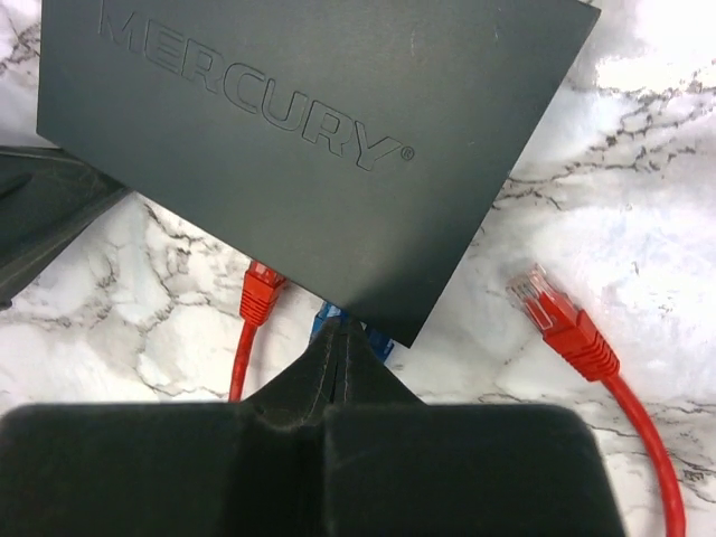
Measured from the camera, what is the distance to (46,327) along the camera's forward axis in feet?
0.795

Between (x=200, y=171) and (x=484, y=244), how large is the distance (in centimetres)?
9.5

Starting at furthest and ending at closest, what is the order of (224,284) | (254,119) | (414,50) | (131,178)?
(224,284) > (131,178) > (254,119) > (414,50)

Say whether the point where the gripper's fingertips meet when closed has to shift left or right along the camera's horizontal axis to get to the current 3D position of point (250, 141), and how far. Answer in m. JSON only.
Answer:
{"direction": "left", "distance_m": 0.027}

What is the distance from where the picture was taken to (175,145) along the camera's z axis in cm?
14.1

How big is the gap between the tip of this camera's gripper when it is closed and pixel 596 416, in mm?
92

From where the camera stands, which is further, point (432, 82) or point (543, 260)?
point (543, 260)

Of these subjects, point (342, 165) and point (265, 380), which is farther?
point (265, 380)

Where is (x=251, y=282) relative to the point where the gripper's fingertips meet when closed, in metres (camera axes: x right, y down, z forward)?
(-0.034, -0.015, 0.013)

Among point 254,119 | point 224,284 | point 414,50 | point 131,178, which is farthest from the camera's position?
point 224,284

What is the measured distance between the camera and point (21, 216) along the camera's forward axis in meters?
0.152

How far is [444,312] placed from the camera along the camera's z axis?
0.156 m

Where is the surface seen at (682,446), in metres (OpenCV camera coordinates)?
(0.106, 0.058, 0.142)

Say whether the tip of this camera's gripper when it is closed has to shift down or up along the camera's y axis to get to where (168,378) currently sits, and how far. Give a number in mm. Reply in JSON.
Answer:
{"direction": "down", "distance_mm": 35}

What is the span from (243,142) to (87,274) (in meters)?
0.137

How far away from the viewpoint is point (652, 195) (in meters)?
0.122

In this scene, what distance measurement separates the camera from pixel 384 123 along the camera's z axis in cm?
11.5

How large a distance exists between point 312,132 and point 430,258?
1.91 inches

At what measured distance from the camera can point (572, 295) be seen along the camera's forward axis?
0.139m

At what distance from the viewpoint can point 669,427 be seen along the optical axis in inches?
5.58

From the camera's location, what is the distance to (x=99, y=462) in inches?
1.23

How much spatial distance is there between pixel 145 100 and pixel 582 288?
0.150 metres

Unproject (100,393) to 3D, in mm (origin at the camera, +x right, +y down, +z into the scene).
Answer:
(-147, 69, 245)

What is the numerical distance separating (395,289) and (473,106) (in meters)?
0.055

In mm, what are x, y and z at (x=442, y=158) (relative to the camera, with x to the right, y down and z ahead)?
(21, -29, 113)

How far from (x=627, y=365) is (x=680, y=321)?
2.1cm

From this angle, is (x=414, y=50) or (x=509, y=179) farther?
(x=509, y=179)
